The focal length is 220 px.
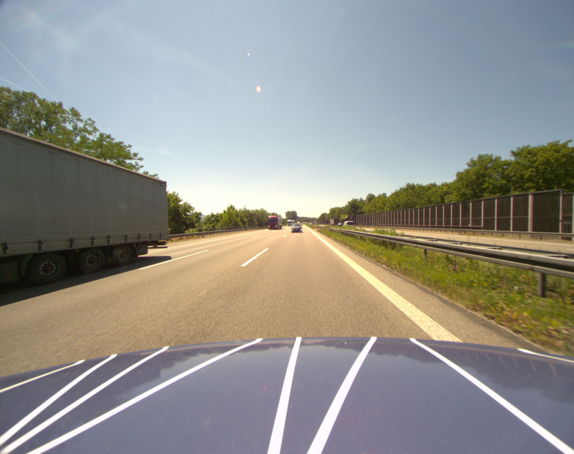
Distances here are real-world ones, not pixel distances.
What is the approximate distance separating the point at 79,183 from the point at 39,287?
332cm

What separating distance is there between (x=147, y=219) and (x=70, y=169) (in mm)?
3669

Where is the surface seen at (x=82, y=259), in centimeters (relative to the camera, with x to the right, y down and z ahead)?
(-687, 110, 793)

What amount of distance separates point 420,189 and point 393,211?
12518 mm

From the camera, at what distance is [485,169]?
28736 mm

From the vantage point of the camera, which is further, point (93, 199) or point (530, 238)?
point (530, 238)

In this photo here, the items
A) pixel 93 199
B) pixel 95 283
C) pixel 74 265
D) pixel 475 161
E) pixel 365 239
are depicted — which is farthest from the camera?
pixel 475 161

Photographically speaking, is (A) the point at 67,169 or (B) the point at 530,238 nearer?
(A) the point at 67,169

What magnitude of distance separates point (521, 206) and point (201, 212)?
4258 cm

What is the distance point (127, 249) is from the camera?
31.6 feet

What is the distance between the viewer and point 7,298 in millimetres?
6060

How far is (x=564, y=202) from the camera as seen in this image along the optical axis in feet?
63.1

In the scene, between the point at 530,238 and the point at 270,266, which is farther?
the point at 530,238

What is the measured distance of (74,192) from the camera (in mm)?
7500

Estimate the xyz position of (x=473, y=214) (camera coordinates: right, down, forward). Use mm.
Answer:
(26048, -1705, 29315)

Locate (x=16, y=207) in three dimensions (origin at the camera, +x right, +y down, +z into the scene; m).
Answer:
(-6.86, -0.50, 6.07)

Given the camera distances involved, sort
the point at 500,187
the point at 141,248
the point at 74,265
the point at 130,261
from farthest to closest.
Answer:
the point at 500,187
the point at 141,248
the point at 130,261
the point at 74,265

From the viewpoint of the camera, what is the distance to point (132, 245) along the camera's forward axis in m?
9.89

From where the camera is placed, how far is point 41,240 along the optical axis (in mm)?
6517

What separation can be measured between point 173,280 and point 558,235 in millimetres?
29503

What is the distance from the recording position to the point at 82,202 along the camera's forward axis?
779 cm

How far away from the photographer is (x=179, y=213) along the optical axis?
31109 mm

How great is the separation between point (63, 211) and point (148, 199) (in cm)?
397
